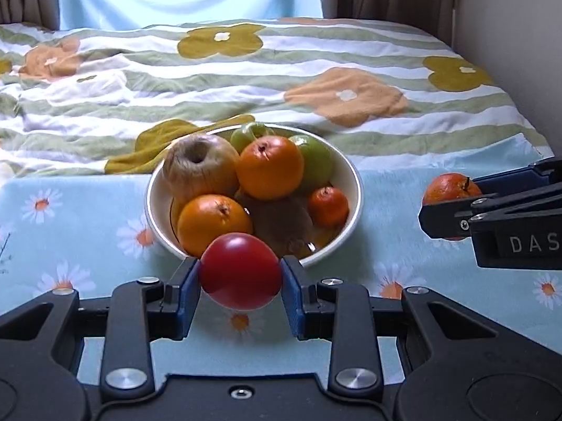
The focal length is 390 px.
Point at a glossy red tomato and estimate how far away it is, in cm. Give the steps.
Pixel: (240, 272)
Edges: (211, 243), (269, 302)
Size in pixels = √((269 - 211)² + (302 - 243)²) = 83 px
Real size ≈ 3.1 cm
Depth = focal length · real size / size in pixels = 390 · 3.1 / 83 = 14.6 cm
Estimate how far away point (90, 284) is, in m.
0.32
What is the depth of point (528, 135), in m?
0.67
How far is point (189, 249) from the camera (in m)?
0.30
